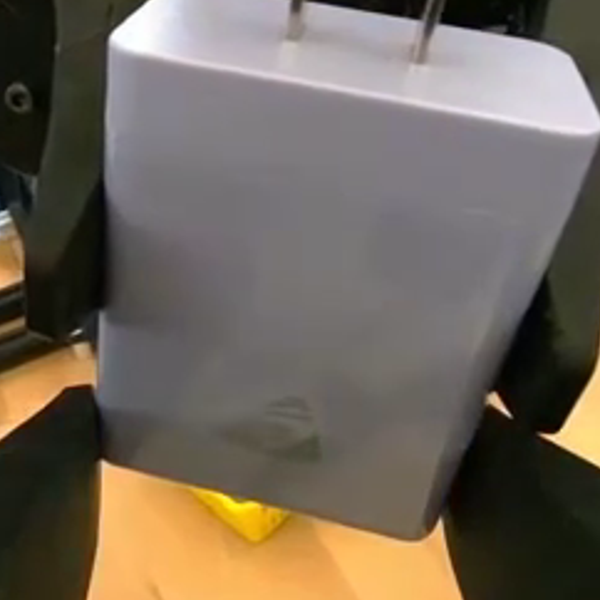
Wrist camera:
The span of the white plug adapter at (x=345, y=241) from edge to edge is 4.5 centimeters.
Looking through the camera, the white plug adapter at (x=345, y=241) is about 8.0 centimeters away.
